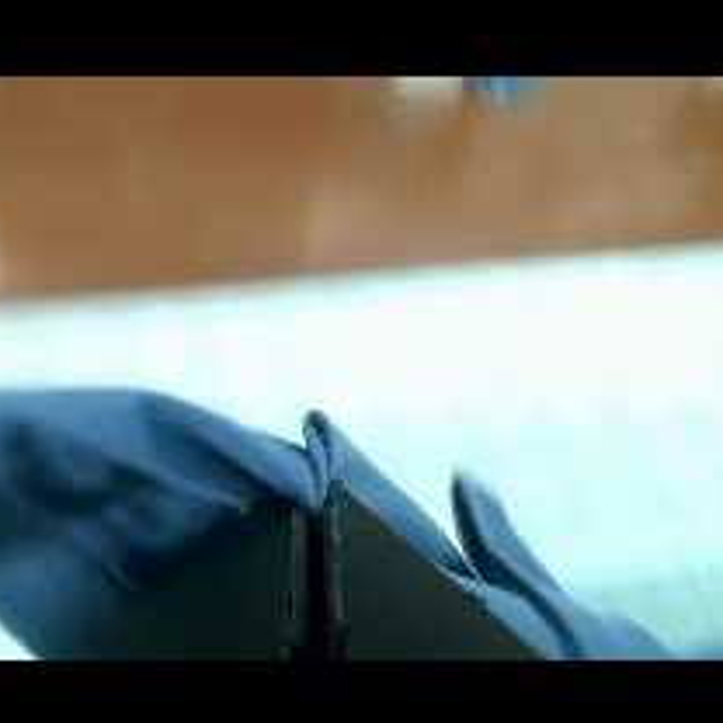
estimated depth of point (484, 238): 89.6 centimetres
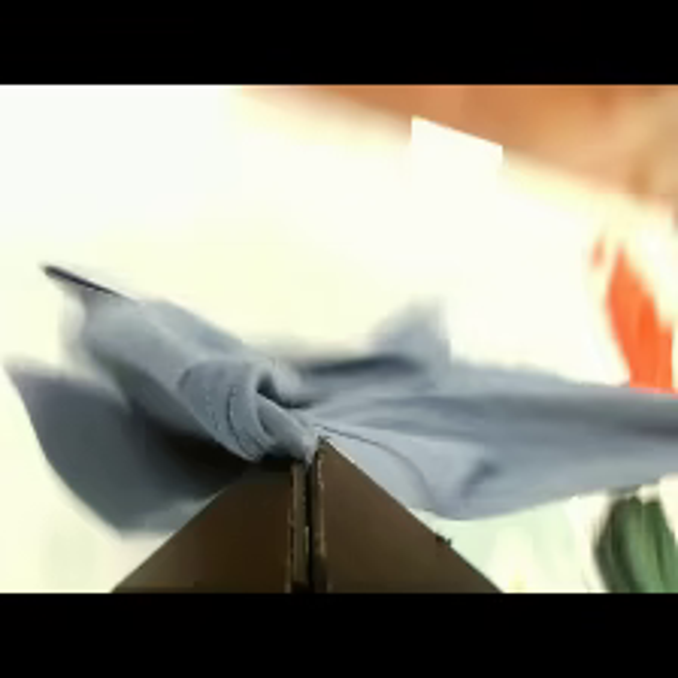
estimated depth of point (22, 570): 43.5 centimetres
